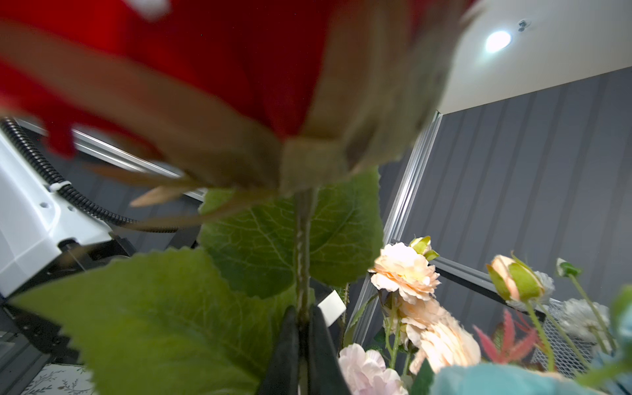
Question: Relative to the camera, is the spot at pixel (60, 213) nearer than the spot at pixel (475, 204)? True or false?
Answer: True.

Question: How far from the camera would you say the spot at pixel (409, 328) is?
Answer: The spot at pixel (409, 328) sits about 9.2 inches away.

Question: Checking: how far is the spot at pixel (434, 132) from my camera right now?
Answer: Close to 31.5 inches.

Question: Distance of the spot at pixel (475, 204) relative to the spot at pixel (387, 322)?
Answer: Looks like 20.3 inches.

Question: i need the depth for the spot at pixel (387, 322)
Answer: 10.0 inches or so.

Question: 15 inches — is the spot at pixel (405, 279) closer than that to the camera? True or false?
Answer: True.

Question: how far away is the spot at pixel (444, 226) from the camera in this shot
Answer: That's 25.6 inches.

